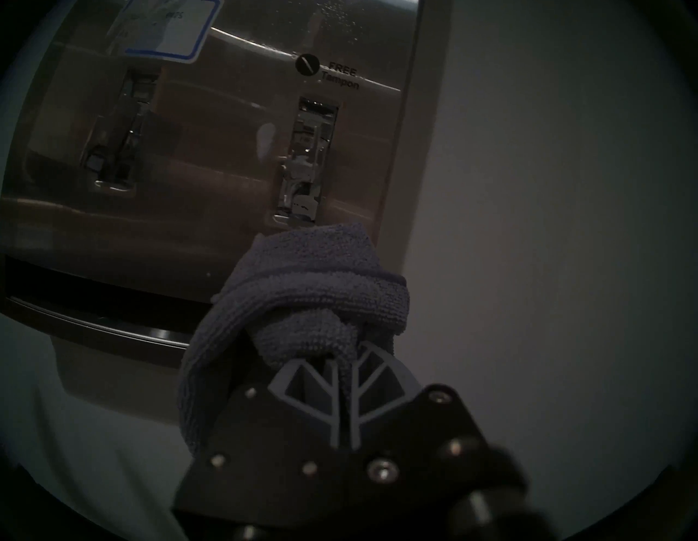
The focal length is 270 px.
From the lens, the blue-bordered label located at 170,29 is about 14 centimetres away.
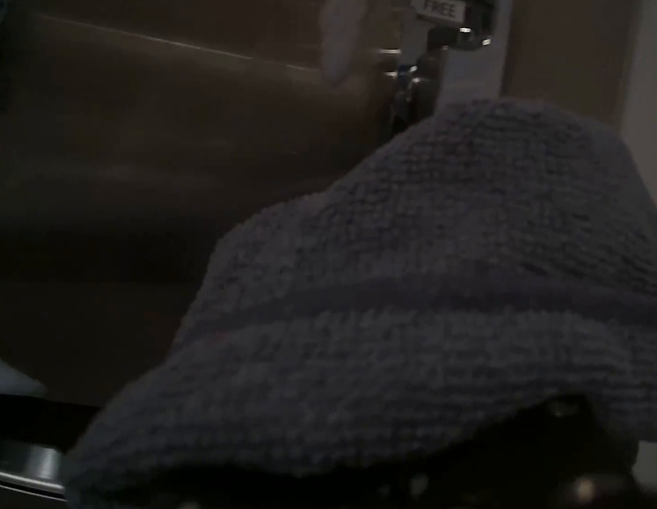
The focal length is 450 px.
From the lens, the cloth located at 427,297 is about 7 centimetres away.
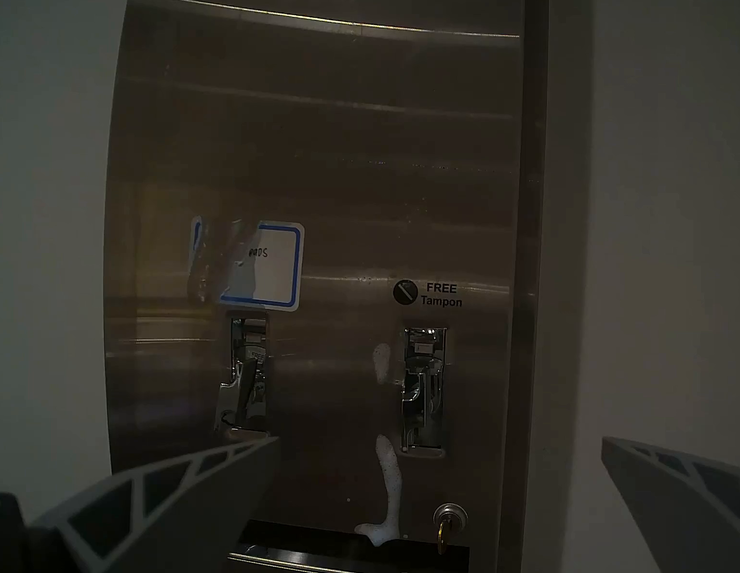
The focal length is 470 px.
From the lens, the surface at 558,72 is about 33 centimetres away.
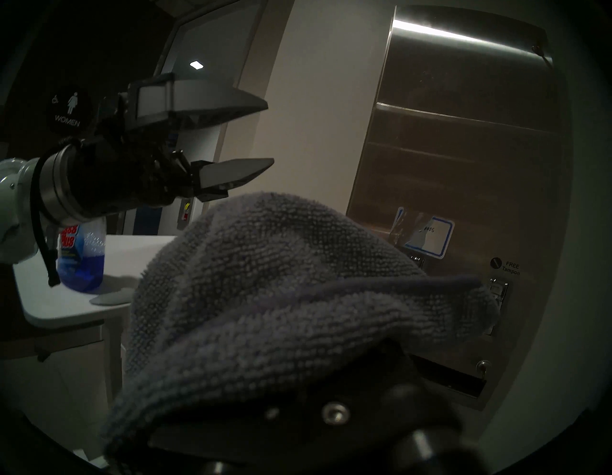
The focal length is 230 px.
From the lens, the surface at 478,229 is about 31 centimetres away.
